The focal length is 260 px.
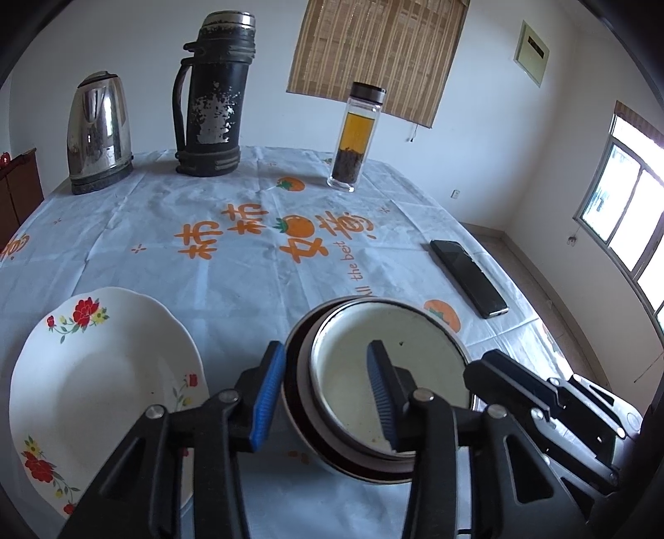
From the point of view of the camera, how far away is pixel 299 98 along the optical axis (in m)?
1.384

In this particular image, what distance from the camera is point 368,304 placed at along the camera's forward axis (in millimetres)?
165

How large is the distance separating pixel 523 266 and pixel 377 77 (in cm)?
276.2

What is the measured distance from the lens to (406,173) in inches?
77.35

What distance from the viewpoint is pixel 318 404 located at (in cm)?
11.1

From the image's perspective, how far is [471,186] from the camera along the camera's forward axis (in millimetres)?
2180

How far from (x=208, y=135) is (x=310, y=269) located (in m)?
0.323

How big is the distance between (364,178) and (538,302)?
2659 mm

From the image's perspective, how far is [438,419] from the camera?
0.064 m

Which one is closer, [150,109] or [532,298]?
[150,109]

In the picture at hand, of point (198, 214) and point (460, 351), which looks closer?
point (460, 351)

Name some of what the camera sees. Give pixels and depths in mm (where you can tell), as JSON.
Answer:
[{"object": "black thermos", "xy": [212, 116], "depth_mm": 341}, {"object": "glass tea bottle", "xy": [357, 137]}, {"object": "white enamel bowl", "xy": [346, 373], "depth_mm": 153}, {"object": "black phone", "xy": [467, 276], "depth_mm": 348}, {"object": "steel kettle", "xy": [98, 133]}, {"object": "dark red bowl", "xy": [296, 400], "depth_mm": 114}]

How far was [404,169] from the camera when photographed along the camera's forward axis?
1.937 meters

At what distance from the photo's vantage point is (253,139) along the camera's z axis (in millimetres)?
1520

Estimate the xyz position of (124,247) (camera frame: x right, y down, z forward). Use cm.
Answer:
(-24.9, -4.5, 24.2)

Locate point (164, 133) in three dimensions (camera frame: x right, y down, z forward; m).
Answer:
(-1.108, -1.037, 1.267)

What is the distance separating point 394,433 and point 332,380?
82mm

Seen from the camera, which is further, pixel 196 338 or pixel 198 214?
pixel 198 214
